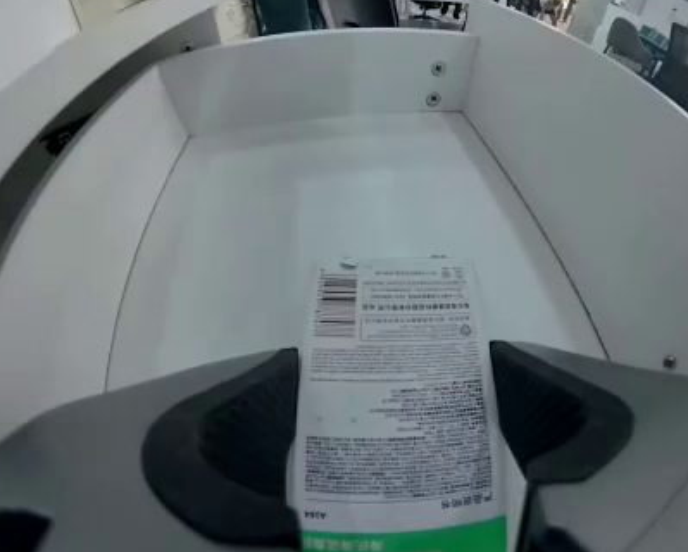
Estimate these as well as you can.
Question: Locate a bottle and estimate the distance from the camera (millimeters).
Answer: Not in this picture

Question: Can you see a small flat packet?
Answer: Yes

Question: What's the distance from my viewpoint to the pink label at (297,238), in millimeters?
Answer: Not found

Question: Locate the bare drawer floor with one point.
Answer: (333,211)

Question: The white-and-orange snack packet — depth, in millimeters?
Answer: White-and-orange snack packet not visible

